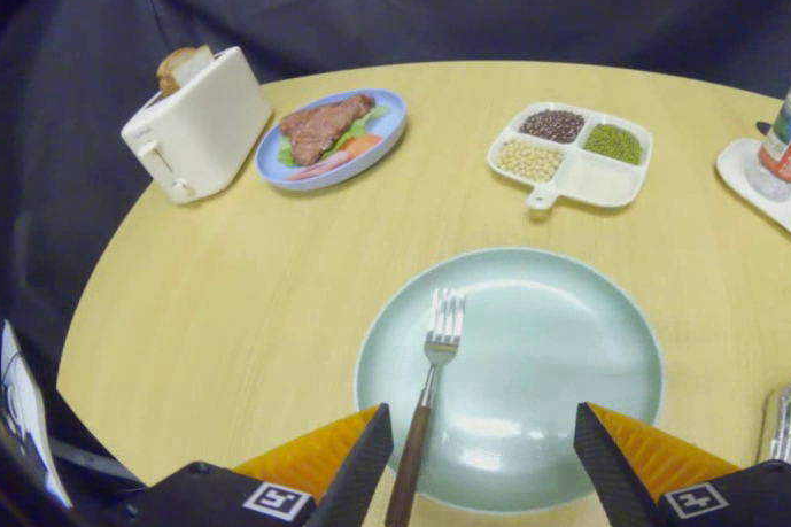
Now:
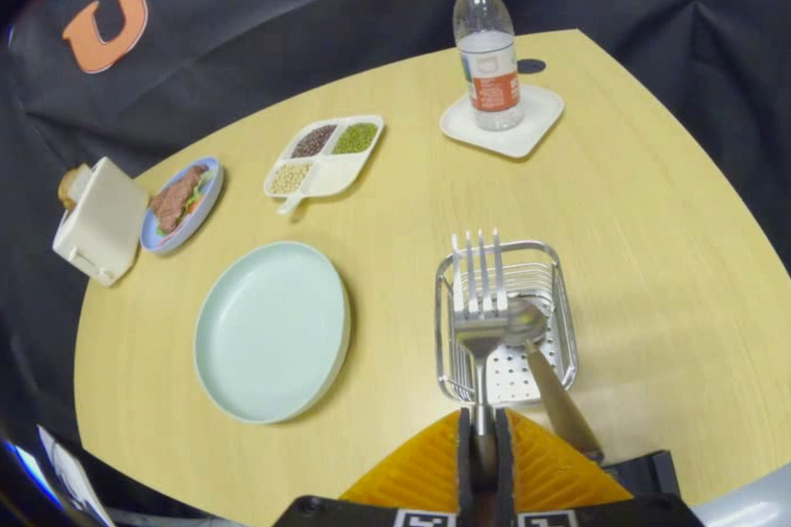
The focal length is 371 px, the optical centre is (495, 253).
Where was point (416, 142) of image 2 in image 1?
[685, 177]
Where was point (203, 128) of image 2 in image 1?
[359, 58]
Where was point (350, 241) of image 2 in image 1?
[626, 274]
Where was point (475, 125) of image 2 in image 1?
[748, 183]
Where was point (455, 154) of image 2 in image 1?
[731, 208]
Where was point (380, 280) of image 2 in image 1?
[672, 340]
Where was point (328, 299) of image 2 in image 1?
[612, 352]
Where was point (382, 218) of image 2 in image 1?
[669, 259]
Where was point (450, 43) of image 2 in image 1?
[666, 67]
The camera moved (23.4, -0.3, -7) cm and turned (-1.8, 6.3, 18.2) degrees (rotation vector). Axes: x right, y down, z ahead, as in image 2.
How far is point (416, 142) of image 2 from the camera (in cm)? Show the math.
In image 1: (685, 177)
Lens distortion: too large to triangulate
Depth by eye ~ 45.3 cm
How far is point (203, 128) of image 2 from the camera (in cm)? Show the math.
In image 1: (359, 58)
Lens distortion: too large to triangulate
Depth by eye ~ 66.8 cm
